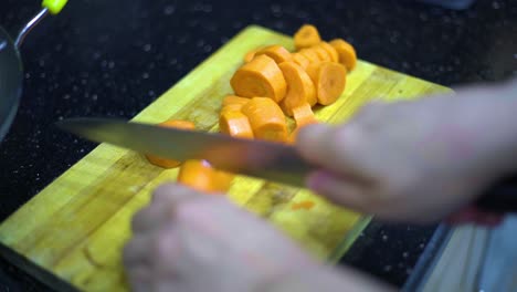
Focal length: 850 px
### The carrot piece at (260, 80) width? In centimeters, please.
3.1 cm, roughly.

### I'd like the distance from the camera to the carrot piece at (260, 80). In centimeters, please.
65.5 cm or so.

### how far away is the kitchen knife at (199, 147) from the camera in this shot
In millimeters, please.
Looks like 574 mm.

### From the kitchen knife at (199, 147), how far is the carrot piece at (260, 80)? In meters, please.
About 0.104 m apart.

